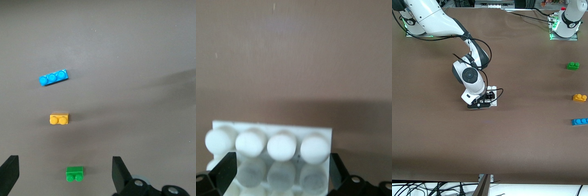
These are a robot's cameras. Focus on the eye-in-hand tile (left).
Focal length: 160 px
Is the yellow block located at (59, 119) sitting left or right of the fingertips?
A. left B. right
A.
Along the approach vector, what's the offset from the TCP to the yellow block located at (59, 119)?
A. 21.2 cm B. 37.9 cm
B.
